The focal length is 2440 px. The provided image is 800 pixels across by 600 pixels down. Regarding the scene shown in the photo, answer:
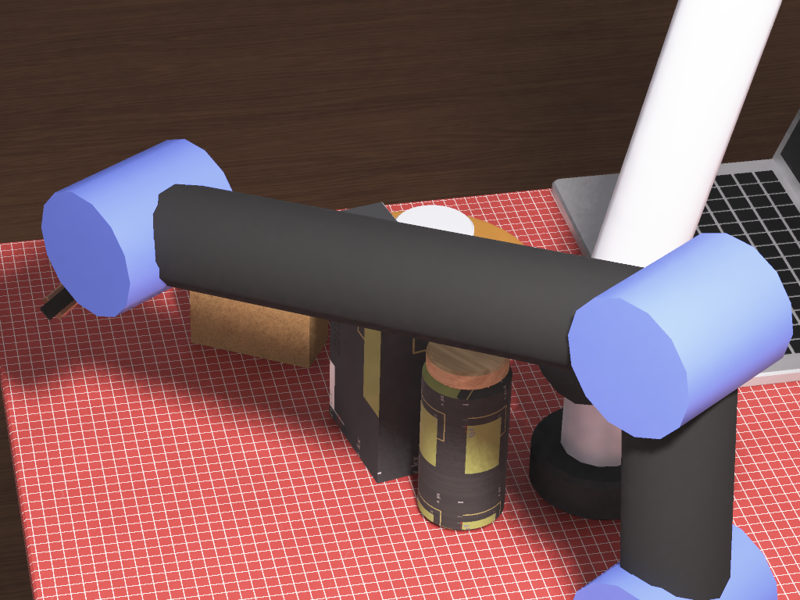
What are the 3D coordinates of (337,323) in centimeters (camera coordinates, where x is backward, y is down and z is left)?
(-178.8, 1.7, 4.6)

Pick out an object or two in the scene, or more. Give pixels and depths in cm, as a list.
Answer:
- jar (463, 437): 168.5 cm

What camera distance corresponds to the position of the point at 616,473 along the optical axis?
5.717 feet

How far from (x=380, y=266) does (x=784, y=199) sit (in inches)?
29.15

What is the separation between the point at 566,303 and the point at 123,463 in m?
0.526

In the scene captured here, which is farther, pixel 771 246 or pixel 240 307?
pixel 771 246

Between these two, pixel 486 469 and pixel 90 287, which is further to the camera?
pixel 486 469

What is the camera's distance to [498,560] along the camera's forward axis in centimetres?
171.4

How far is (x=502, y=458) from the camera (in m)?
1.715

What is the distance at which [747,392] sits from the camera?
6.184ft

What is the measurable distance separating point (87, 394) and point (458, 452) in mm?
329

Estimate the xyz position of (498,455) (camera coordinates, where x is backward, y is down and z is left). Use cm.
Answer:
(-170.8, 10.9, -6.8)

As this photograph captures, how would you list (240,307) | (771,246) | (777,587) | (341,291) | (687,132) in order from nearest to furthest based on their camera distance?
1. (341,291)
2. (687,132)
3. (777,587)
4. (240,307)
5. (771,246)

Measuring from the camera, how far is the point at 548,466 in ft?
5.742

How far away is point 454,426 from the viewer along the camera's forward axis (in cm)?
168.1

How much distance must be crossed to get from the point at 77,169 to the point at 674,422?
2.599m

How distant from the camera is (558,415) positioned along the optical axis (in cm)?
179.7

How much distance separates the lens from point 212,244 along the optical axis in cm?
150.0
